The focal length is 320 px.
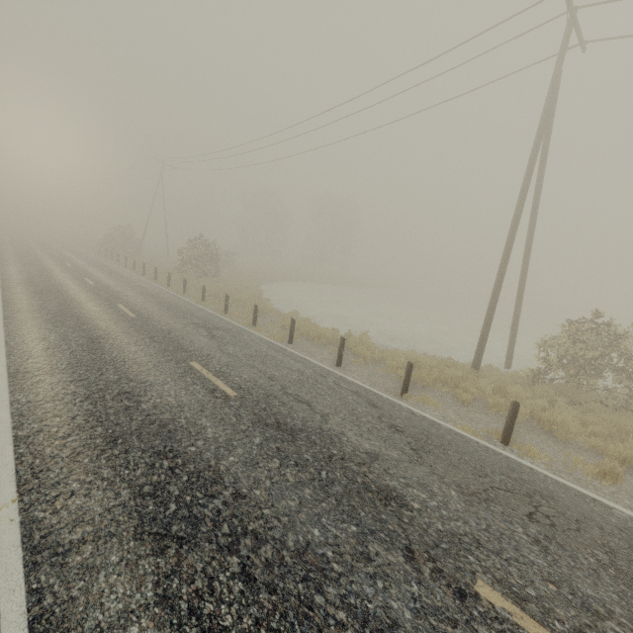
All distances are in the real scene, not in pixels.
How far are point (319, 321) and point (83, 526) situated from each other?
15.5 metres

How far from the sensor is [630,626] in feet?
10.8

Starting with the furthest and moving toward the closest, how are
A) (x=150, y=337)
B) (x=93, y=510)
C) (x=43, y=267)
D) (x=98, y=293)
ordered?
(x=43, y=267)
(x=98, y=293)
(x=150, y=337)
(x=93, y=510)

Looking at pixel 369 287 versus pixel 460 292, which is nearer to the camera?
pixel 369 287

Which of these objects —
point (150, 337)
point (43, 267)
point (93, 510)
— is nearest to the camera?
point (93, 510)

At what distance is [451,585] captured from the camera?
3.46 meters

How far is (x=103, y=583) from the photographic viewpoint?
307cm

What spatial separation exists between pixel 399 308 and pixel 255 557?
29.5m

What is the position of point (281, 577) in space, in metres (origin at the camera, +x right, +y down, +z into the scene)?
(-0.37, 2.72, 3.31)

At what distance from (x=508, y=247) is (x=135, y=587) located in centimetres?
1275

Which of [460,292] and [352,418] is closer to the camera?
[352,418]

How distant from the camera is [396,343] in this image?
635 inches

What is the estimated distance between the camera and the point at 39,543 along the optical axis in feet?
11.1

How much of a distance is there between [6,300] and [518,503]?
56.2 ft

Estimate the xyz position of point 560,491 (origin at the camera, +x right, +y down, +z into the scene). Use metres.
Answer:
(4.24, 3.04, 5.50)

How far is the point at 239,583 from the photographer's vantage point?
321 centimetres

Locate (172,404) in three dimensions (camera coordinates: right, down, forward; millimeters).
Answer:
(-2876, 1749, 6324)

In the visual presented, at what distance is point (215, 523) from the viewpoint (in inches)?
151

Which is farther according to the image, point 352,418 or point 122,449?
point 352,418

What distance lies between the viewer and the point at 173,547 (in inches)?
137

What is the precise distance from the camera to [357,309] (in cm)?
2666
